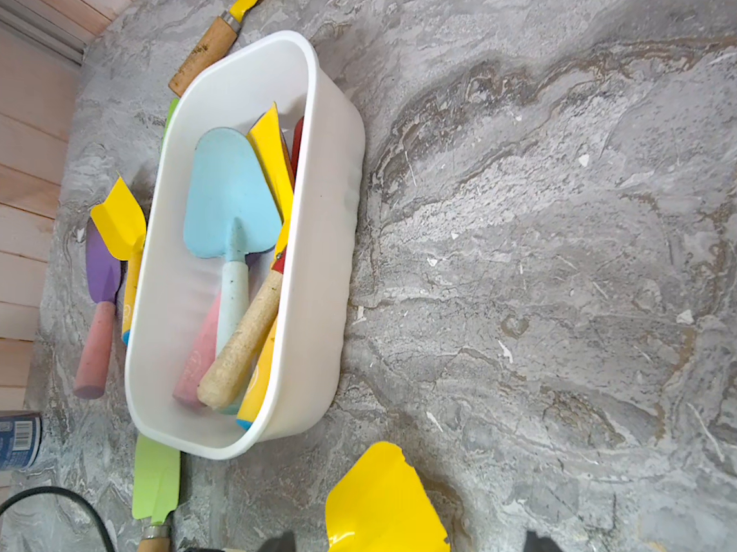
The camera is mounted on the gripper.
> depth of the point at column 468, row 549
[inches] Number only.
8.2
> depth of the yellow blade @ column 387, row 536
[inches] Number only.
9.0
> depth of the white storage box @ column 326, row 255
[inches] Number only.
10.4
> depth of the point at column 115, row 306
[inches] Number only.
20.0
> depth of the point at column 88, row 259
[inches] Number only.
21.5
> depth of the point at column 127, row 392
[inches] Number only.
12.5
